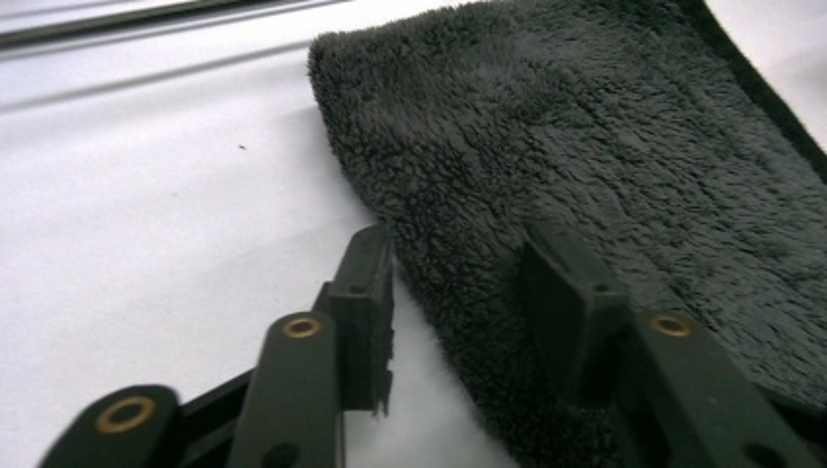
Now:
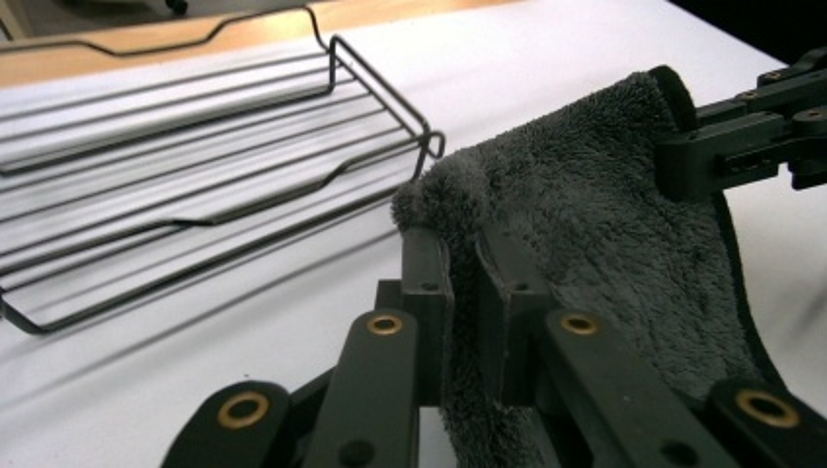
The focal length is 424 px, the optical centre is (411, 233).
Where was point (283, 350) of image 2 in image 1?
[287, 128]
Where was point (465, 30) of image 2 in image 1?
out of view
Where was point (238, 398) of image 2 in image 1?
on the gripper
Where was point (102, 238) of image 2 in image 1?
out of view
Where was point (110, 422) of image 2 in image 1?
[38, 173]
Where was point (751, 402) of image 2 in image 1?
on the gripper
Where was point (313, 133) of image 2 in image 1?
out of view
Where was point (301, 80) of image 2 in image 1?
out of view
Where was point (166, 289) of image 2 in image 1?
[135, 31]
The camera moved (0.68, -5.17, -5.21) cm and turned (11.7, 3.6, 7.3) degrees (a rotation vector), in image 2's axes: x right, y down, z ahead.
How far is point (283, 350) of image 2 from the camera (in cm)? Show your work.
In image 1: (287, 128)
Lens distortion: small
With the camera's turn undone = (287, 128) rotated by (-11.7, -3.6, -7.3) degrees = (254, 233)
Parallax in y = 233 − 350 = -117 px
Pixels from centre = 233 − 233 = 0 px
Depth = (focal length × move down − pixels from centre × move ahead) ÷ parallax = (424 × (-5.17) − 0 × (-5.21)) ÷ (-117) = (-2192.08 − 0) ÷ (-117) = -2192.08 ÷ (-117) = 18.7 cm
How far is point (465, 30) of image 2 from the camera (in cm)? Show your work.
In image 1: out of view, so can't triangulate
Depth ≈ 41.0 cm
